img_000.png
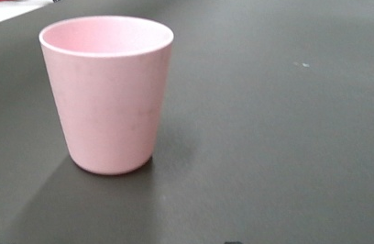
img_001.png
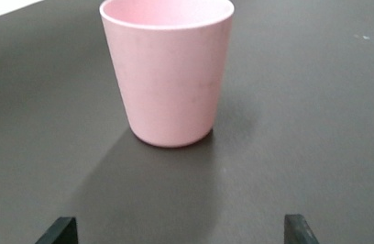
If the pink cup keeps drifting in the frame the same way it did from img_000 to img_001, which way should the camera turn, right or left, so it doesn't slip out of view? Right
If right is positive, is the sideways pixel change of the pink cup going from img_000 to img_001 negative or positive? Positive
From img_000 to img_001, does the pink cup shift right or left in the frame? Right
